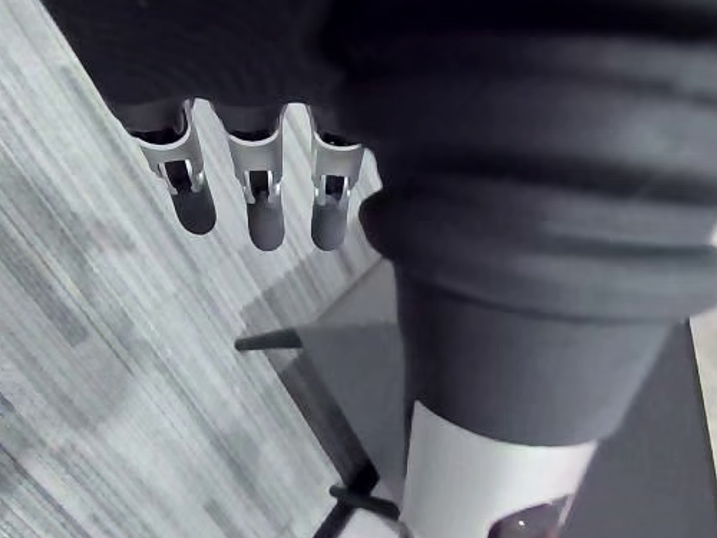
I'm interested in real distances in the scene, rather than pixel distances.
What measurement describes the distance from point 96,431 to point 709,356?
2.337 ft

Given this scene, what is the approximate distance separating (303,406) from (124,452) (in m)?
0.327

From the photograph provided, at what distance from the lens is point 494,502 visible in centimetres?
7.1

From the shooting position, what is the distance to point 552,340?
62 mm

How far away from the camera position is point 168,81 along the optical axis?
0.081 metres

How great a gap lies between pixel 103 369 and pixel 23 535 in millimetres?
226

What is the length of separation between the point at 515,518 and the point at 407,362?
0.103ft

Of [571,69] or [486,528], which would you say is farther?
[486,528]

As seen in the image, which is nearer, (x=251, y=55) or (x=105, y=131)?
(x=251, y=55)

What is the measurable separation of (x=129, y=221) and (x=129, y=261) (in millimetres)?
62

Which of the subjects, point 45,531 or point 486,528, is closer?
point 486,528

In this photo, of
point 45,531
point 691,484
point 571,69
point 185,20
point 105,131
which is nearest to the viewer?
point 571,69

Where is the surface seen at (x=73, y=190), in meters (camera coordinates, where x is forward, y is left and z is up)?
(0.627, 0.410, 0.112)

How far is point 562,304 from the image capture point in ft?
0.191

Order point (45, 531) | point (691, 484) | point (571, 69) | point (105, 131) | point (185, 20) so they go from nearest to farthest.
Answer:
point (571, 69)
point (185, 20)
point (691, 484)
point (45, 531)
point (105, 131)

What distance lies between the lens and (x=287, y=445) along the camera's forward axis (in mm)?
803

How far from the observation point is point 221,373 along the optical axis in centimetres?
73.6

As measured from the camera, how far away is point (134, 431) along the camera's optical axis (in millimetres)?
630

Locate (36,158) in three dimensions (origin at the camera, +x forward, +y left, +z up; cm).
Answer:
(60.2, 44.3, 15.1)

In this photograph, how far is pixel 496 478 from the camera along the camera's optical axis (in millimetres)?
70

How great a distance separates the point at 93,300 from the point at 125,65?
0.648m

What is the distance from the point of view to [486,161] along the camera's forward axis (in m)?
0.054

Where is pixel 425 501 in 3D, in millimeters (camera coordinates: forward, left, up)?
(81, -13, -44)
